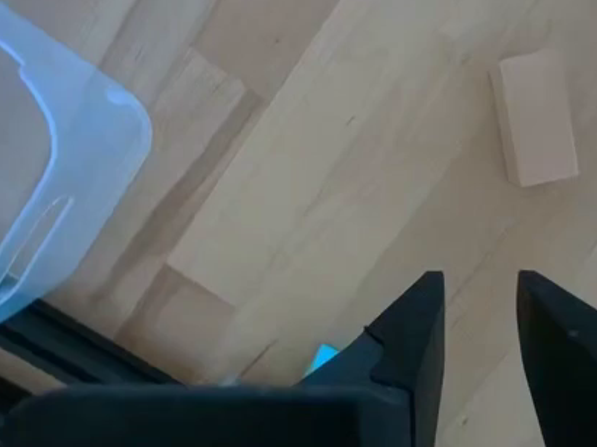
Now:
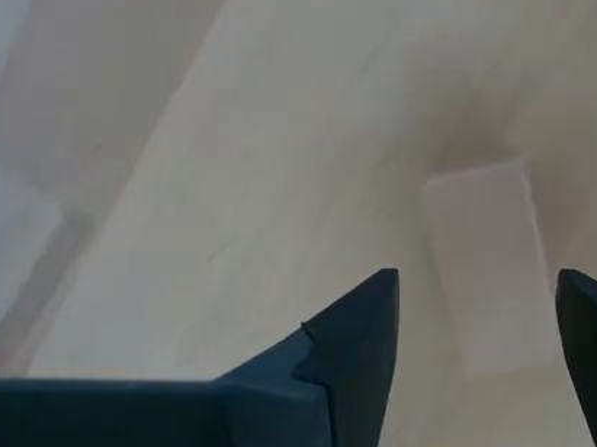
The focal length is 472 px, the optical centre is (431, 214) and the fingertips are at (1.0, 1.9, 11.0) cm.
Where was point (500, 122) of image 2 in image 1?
[539, 36]
